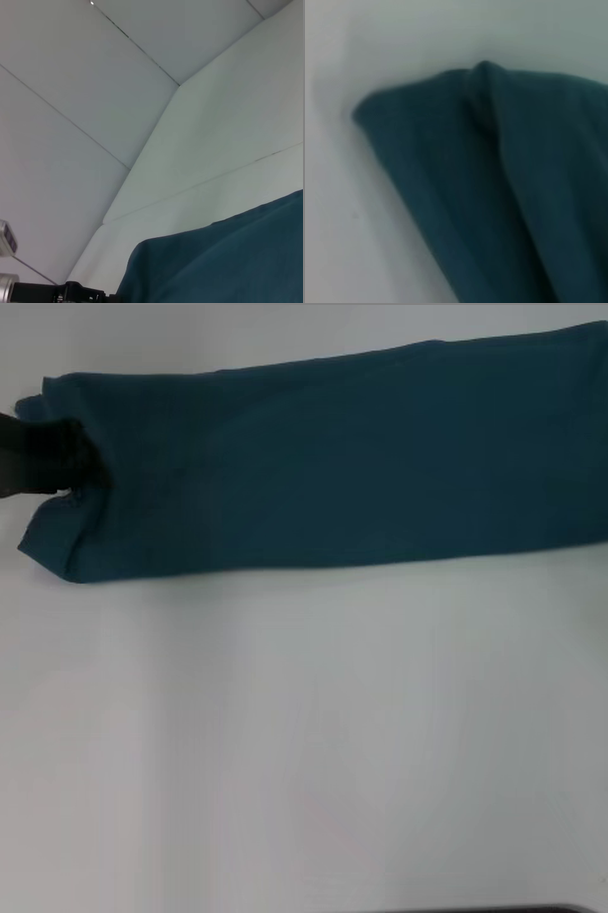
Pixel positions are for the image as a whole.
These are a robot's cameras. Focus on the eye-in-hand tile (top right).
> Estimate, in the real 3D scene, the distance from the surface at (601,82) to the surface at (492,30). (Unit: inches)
1.9
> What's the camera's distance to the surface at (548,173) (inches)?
9.3
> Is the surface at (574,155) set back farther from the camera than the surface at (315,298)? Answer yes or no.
yes
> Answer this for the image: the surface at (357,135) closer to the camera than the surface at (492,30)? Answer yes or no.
yes
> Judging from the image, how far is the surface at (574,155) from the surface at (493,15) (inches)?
2.4
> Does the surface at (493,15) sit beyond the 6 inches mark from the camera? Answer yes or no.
yes
